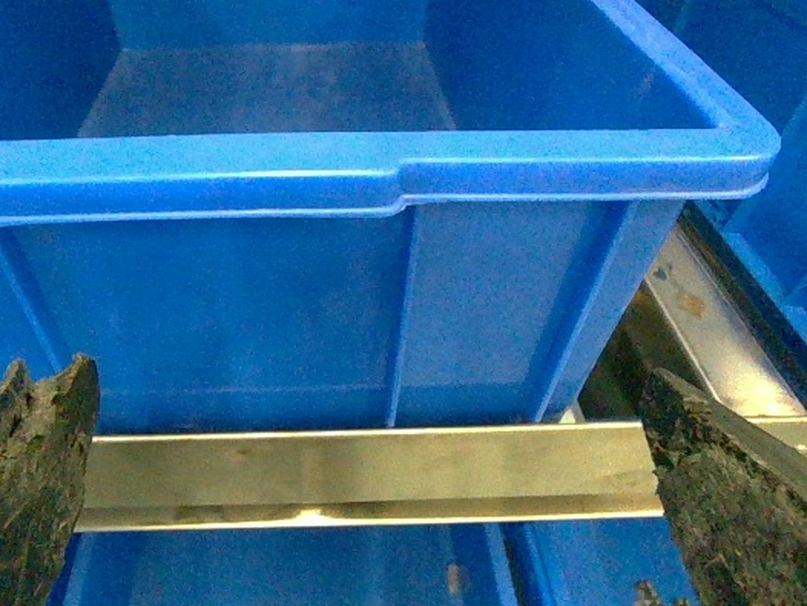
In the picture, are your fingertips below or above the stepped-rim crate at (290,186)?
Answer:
Below.
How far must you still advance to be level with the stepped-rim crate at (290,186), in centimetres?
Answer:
Approx. 7.4 centimetres.
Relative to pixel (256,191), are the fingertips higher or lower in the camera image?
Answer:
Lower.
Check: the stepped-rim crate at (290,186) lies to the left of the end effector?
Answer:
Yep.
